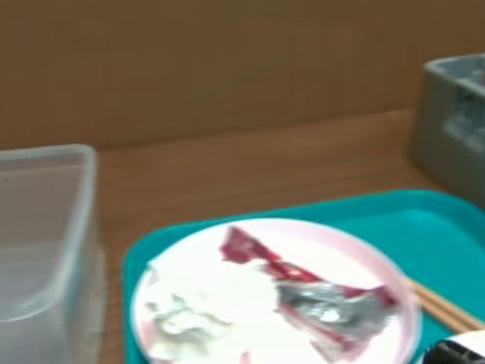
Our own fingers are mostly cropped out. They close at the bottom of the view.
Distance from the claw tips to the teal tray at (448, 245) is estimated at thirty-six centimetres.
